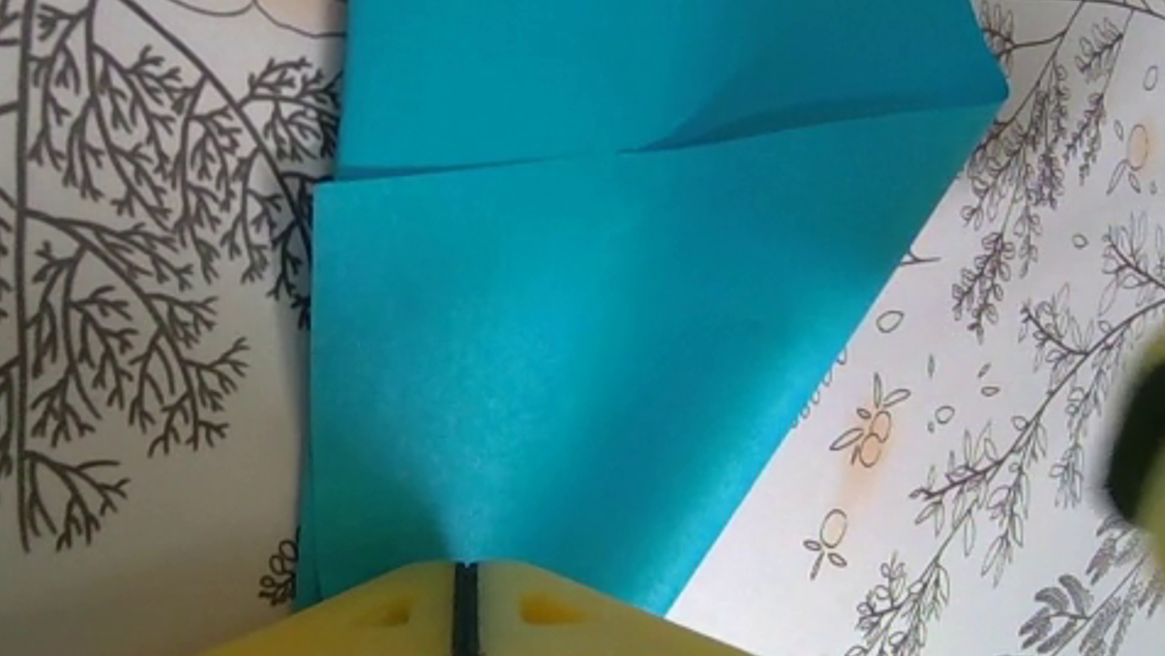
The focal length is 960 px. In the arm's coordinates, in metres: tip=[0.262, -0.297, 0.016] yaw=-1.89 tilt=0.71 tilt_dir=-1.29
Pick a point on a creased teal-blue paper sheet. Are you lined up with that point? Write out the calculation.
Creased teal-blue paper sheet: at (674, 82)
Where the gripper would land if it went straight down: (449, 596)
Error right in the picture ≈ 0.029 m
Error up in the picture ≈ 0.052 m
Picture right, in the arm's axes = (cos(yaw), sin(yaw)) = (cos(-1.89), sin(-1.89)) = (-0.314, -0.949)
Picture up, in the arm's axes = (-sin(yaw), cos(yaw)) = (0.949, -0.314)
Move = error right × picture right + error up × picture up = 0.029 × (-0.314, -0.949) + 0.052 × (0.949, -0.314) = (0.040, -0.044) m
Target = tip + move = (0.262, -0.297) + (0.040, -0.044) = (0.302, -0.341) m
Distance to move = √(0.040² + (-0.044)²) = 0.059 m
Lined up (within 0.02 m)? 0.059 ≥ 0.02, so no
